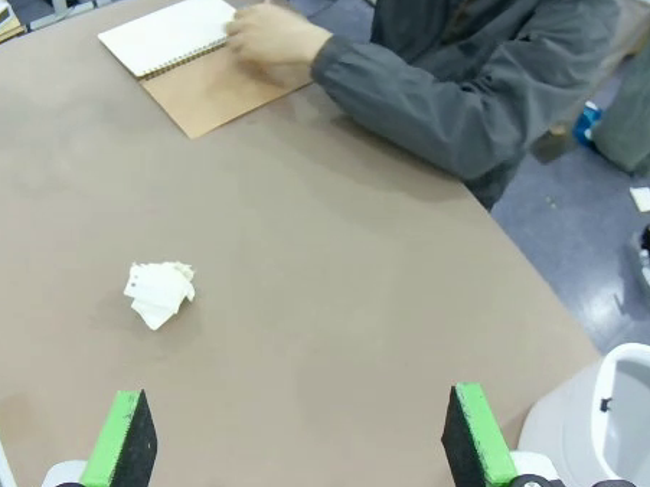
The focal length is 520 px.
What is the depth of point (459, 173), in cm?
61.3
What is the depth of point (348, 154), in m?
0.637
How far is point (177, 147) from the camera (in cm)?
61.9
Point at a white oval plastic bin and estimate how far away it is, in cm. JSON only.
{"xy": [631, 420], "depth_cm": 43.3}
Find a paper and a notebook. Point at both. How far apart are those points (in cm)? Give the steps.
Paper: pixel (157, 287), depth ~ 48.2 cm
Notebook: pixel (173, 49), depth ~ 70.5 cm
Gap across the image ~ 33.4 cm
Depth gap = 70.5 - 48.2 = 22.3 cm
Total distance = sqrt(gap across the image**2 + depth gap**2) = sqrt(33.4**2 + 22.3**2) = 40.2 cm
